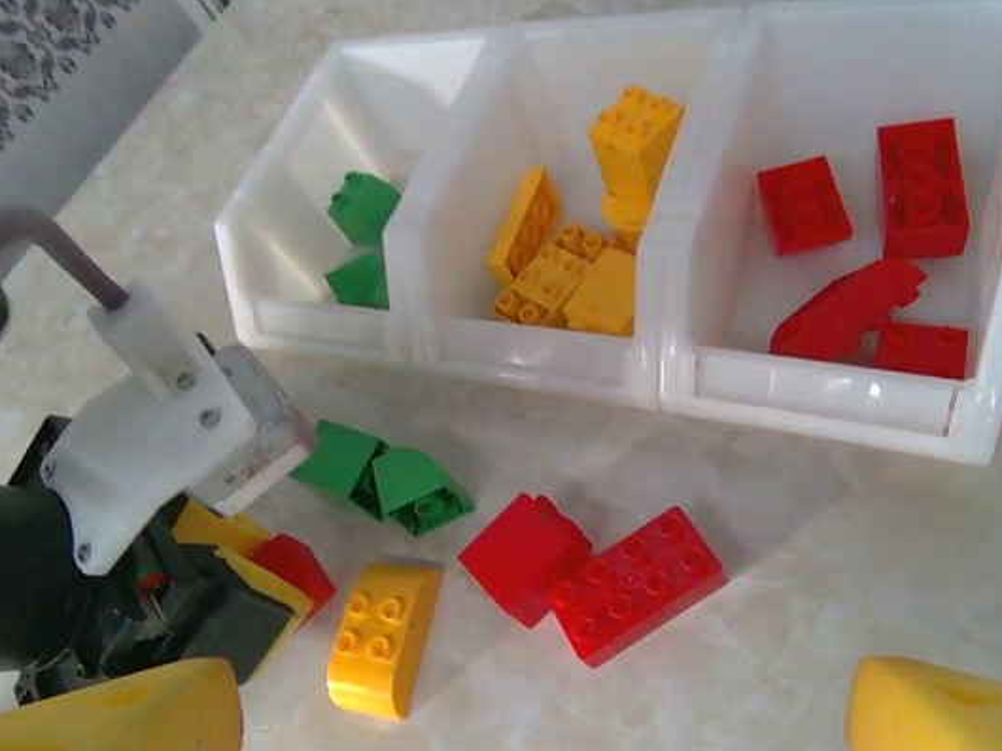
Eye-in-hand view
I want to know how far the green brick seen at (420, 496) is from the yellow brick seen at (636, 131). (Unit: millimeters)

They're about 181 millimeters apart.

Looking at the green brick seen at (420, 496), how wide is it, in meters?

Approximately 0.043 meters.

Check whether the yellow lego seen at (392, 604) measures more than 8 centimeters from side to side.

No

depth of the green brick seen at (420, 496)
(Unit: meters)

It's 0.318 meters away.

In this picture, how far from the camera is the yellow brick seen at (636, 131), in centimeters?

The camera is 31.7 centimeters from the yellow brick seen at (636, 131).

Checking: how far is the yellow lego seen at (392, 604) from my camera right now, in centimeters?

Around 31.0 centimeters.

